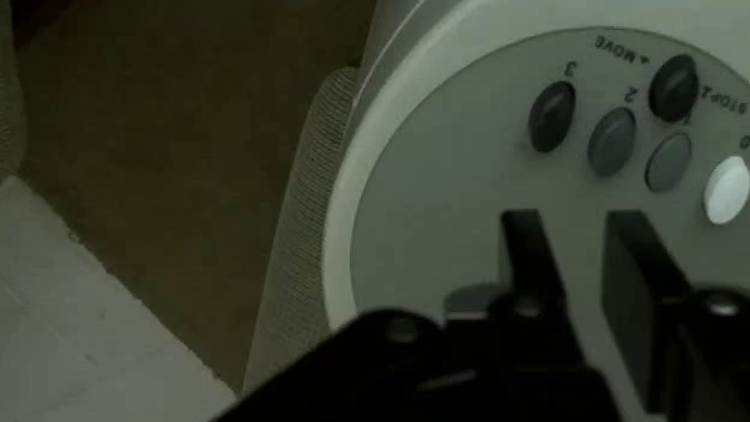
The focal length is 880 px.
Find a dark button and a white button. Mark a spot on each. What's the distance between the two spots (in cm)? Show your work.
Dark button: at (554, 116), depth ≈ 22.5 cm
White button: at (726, 191), depth ≈ 23.6 cm
Offset in the image plane ≈ 5.2 cm
Depth offset = 23.6 − 22.5 = 1.1 cm
Total distance = √(offset in the image plane² + depth offset²) = √(5.2² + 1.1²) = 5.3 cm
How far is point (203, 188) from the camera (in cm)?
112.0
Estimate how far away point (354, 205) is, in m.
0.24
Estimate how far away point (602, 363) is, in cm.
10.5
